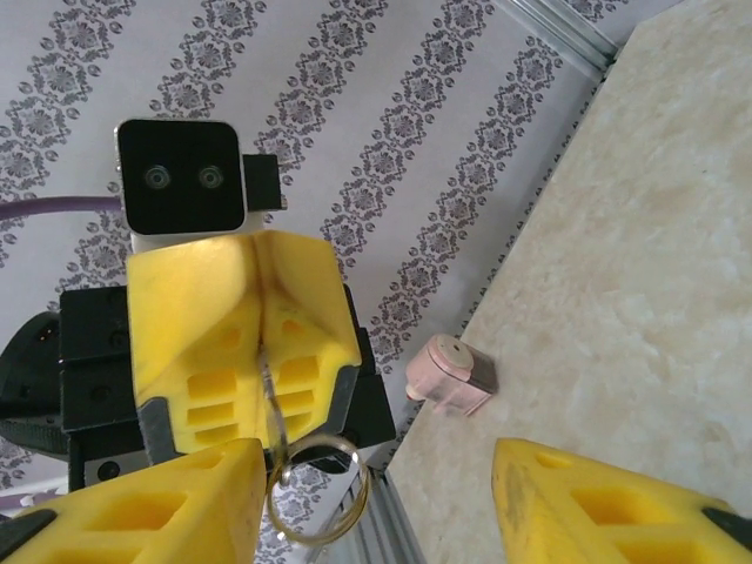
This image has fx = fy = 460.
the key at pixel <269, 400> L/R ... Left.
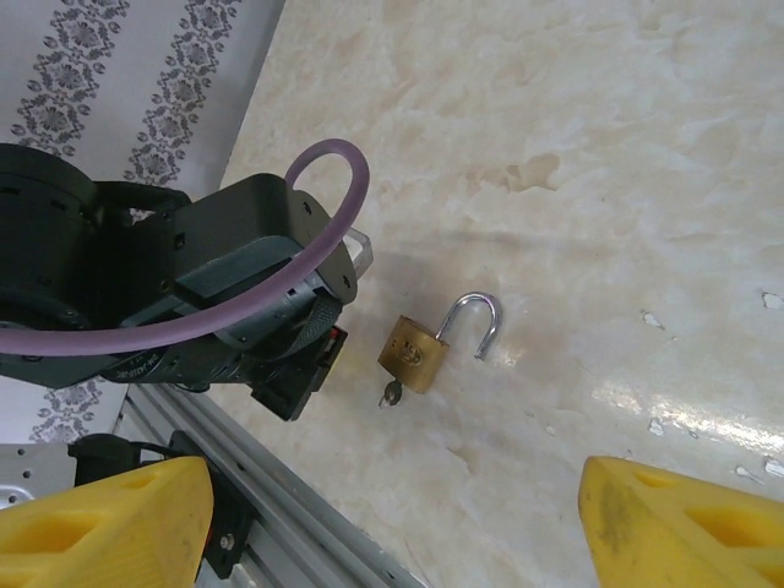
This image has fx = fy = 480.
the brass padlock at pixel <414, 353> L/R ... Right.
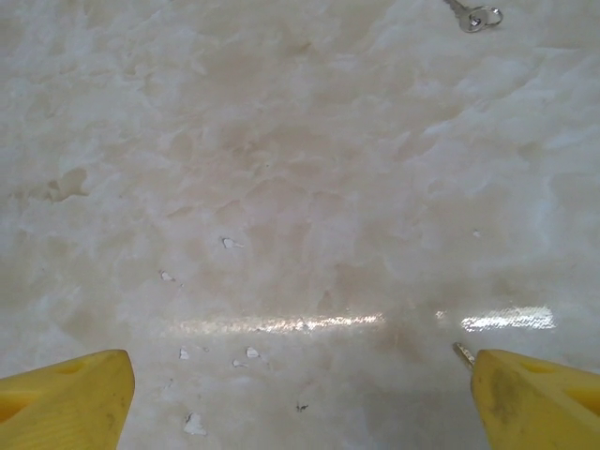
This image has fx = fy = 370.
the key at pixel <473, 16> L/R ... Right.
